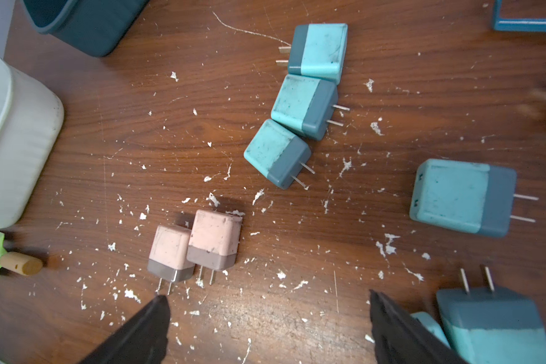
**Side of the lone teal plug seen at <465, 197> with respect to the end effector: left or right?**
right

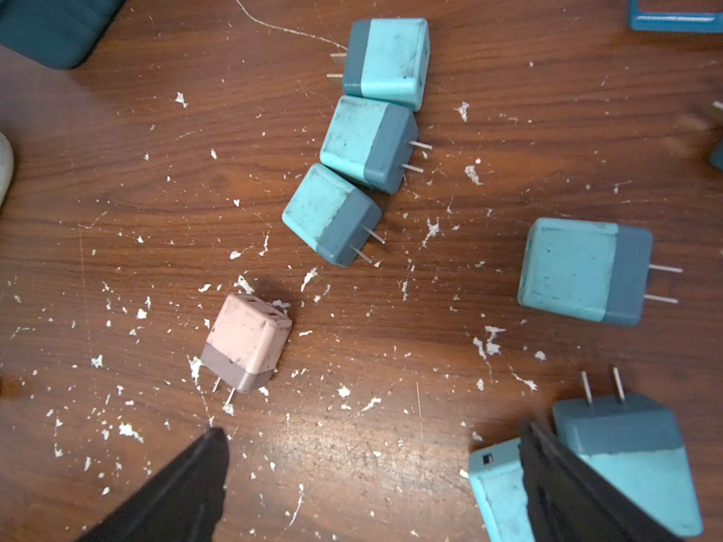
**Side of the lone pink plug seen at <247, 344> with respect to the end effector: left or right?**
left

